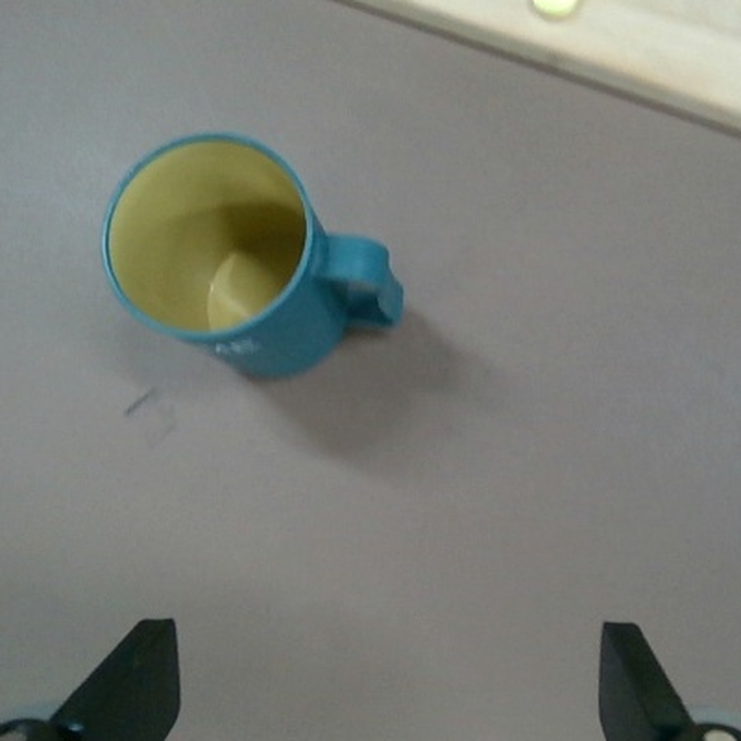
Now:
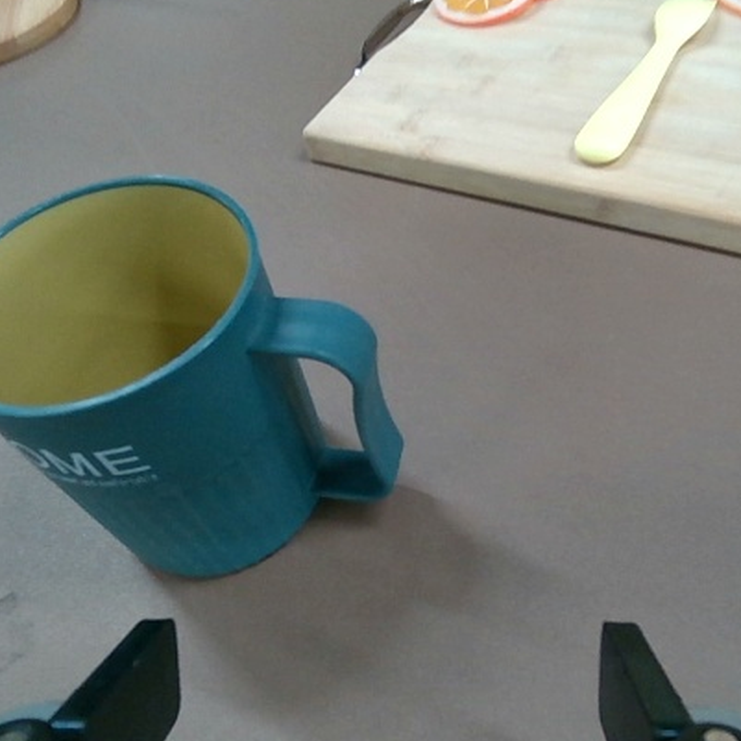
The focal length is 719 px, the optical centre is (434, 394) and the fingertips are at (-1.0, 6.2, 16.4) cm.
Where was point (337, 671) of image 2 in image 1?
[373, 434]
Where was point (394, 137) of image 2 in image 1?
out of view
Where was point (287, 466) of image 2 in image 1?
[330, 318]
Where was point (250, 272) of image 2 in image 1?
[309, 227]
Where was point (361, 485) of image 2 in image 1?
[376, 318]
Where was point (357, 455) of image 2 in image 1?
[372, 297]
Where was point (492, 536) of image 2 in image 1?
[465, 346]
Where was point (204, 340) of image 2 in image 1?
[290, 284]
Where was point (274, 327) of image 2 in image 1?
[326, 259]
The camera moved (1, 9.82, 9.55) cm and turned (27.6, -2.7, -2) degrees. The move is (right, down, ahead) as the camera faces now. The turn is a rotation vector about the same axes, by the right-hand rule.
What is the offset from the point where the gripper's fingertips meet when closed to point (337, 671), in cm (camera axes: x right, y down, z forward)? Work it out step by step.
Match in image 1: (373, 434)
Lens distortion: small
Without the rotation = (373, 434) rotated by (-27.6, 2.7, 2) degrees = (392, 819)
Shift in y = 819 - 671 = 148 px
Pixels from centre = 819 - 394 = 425 px
Depth = (focal length * move down - pixels from centre * move ahead) / shift = (719 * 9.82 - 425 * 9.55) / 148 = (7060.58 - 4058.75) / 148 = 3001.83 / 148 = 20.3 cm
Right of the camera = (x - centre x) * depth / focal length = (337 - 434) * 20.3 / 719 = -2.7 cm
Down from the camera = (y - centre y) * depth / focal length = (671 - 394) * 20.3 / 719 = 7.8 cm
From the fingertips = (right, down, depth) - fingertips = (-2.7, 7.8, 20.3) - (-1.0, 6.2, 16.4) = (-1.7, 1.6, 3.9) cm
Between the fingers? no
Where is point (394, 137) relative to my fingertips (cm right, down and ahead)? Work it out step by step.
Match in image 1: out of view, so can't triangulate
Depth by eye: about 33.9 cm
Right of the camera = (x - centre x) * depth / focal length = (394 - 434) * 33.9 / 719 = -1.9 cm
Down from the camera = (y - centre y) * depth / focal length = (137 - 394) * 33.9 / 719 = -12.1 cm
From the fingertips = (right, down, depth) - fingertips = (-1.9, -12.1, 33.9) - (-1.0, 6.2, 16.4) = (-0.9, -18.3, 17.5) cm
Between the fingers? no
